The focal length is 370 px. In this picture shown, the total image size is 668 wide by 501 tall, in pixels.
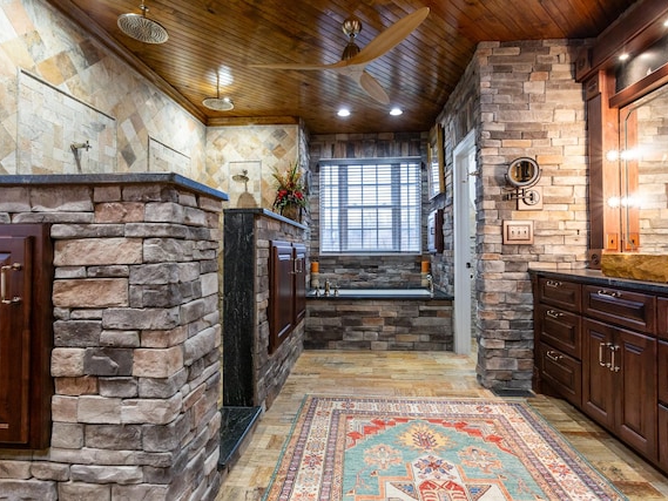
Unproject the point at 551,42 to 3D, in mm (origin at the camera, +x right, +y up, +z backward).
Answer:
(1749, 1671, -2958)

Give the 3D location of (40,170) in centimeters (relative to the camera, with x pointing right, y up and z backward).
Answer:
(-206, 56, -268)

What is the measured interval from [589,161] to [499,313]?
1423 mm

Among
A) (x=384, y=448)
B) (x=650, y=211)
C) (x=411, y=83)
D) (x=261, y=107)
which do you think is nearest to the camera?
(x=384, y=448)

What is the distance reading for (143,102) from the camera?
12.4 feet

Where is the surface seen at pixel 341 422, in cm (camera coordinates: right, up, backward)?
(5, -111, -240)

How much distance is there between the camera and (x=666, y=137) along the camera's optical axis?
2391 mm

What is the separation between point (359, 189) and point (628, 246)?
348cm

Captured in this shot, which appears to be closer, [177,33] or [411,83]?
[177,33]

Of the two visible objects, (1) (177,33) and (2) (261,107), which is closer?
(1) (177,33)

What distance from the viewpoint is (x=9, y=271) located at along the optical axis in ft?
4.22

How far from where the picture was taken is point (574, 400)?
2.43 metres

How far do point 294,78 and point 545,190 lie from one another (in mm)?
2608

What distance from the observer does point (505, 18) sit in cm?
269

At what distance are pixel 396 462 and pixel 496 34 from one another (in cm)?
312

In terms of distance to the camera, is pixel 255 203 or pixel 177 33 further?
pixel 255 203

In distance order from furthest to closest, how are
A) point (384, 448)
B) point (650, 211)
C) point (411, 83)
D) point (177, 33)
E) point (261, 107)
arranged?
1. point (261, 107)
2. point (411, 83)
3. point (177, 33)
4. point (650, 211)
5. point (384, 448)

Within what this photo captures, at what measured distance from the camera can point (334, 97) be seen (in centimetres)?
426

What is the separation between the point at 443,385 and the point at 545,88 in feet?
8.44

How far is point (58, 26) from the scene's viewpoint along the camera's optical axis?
2.76m

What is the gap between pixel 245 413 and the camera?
238cm

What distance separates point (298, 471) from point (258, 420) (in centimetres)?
62

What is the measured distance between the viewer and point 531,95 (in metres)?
2.99
